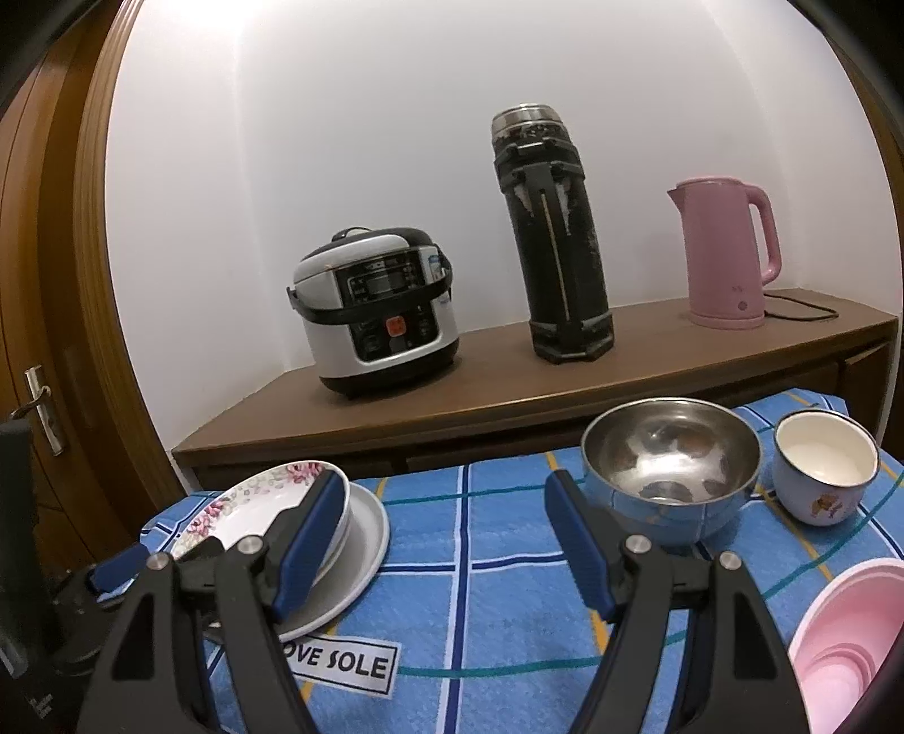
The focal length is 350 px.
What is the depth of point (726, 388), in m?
0.298
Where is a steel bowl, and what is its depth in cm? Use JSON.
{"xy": [676, 464], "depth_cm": 20.3}
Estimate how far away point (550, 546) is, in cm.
20.5
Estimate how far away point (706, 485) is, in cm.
17.6
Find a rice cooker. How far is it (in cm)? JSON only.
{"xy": [372, 296], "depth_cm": 38.8}
